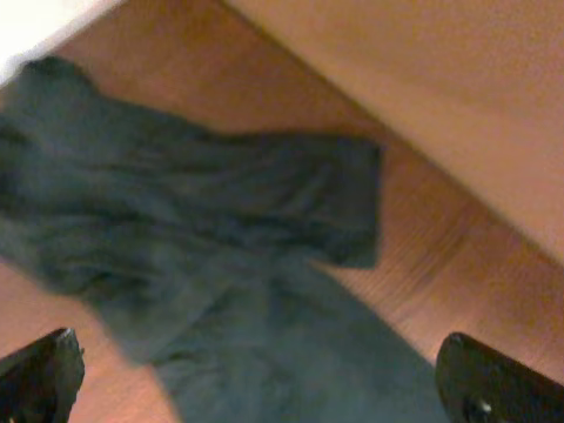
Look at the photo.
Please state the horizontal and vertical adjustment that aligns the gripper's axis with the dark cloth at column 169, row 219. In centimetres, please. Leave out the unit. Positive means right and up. [-7.5, -6.8]
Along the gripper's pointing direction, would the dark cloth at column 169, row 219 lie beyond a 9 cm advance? yep
